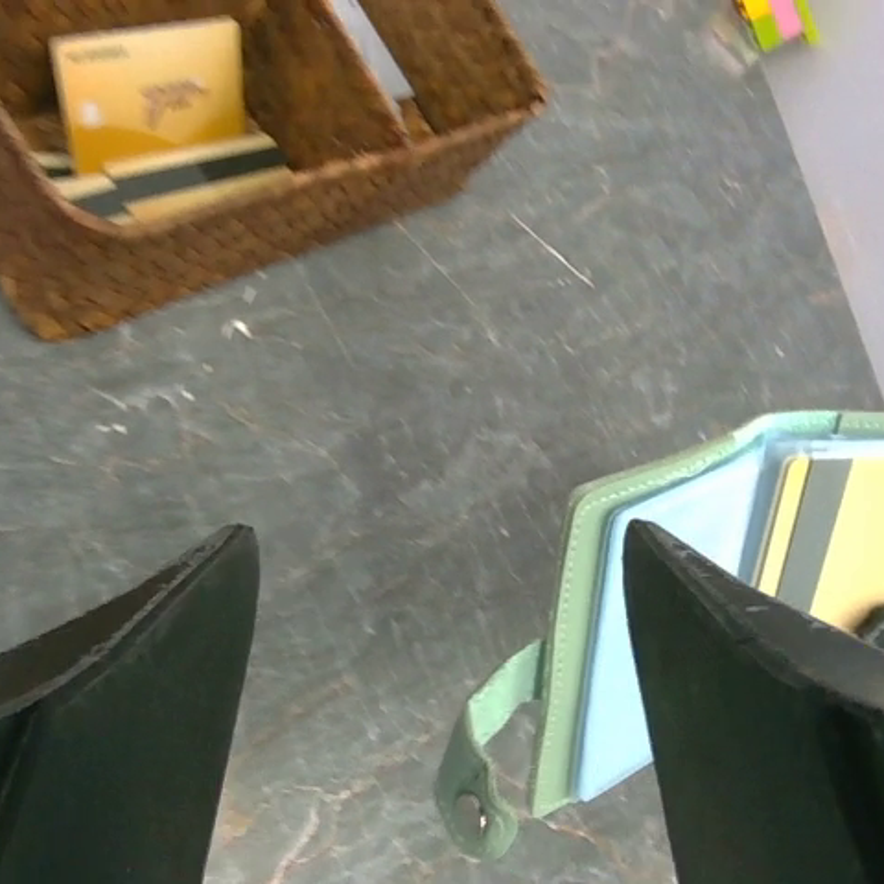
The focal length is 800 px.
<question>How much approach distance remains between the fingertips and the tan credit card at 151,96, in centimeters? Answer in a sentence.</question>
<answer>Looking down the gripper's axis, the fingertips are behind the tan credit card at 151,96 by 23.8cm.</answer>
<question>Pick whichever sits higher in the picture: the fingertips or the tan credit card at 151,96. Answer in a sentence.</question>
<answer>The tan credit card at 151,96 is higher in the picture.</answer>
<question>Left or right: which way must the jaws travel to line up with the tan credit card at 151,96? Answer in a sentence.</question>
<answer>To grasp the tan credit card at 151,96, the jaws have to slide left.</answer>
